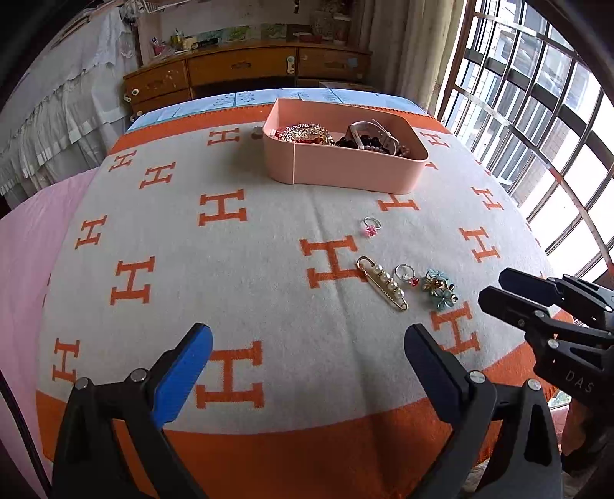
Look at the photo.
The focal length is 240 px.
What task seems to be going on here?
Sorting or tidying jewelry
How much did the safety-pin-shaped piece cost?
The photo doesn't show its price, so I can't tell.
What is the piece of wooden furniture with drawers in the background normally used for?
Storing things
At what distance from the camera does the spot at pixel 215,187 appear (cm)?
The distance from the camera to the spot at pixel 215,187 is 22.4 centimeters.
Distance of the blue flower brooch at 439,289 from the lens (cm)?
The distance from the camera to the blue flower brooch at 439,289 is 16.3 centimeters.
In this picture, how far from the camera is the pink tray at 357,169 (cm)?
The pink tray at 357,169 lies at roughly 21.2 centimeters from the camera.
